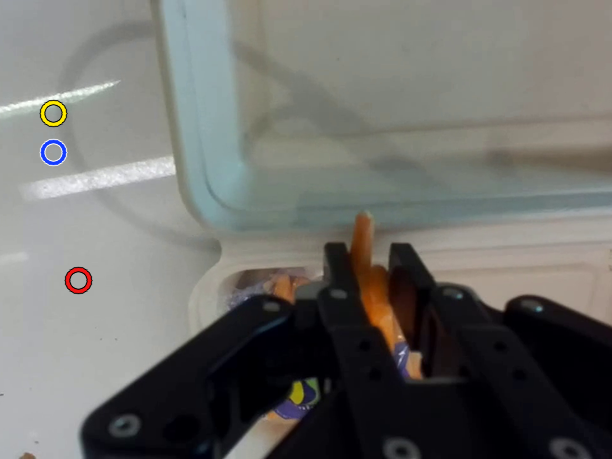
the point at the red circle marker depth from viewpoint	9.4 inches
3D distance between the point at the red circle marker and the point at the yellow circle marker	3.4 inches
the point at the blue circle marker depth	8.2 inches
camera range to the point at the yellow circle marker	7.9 inches
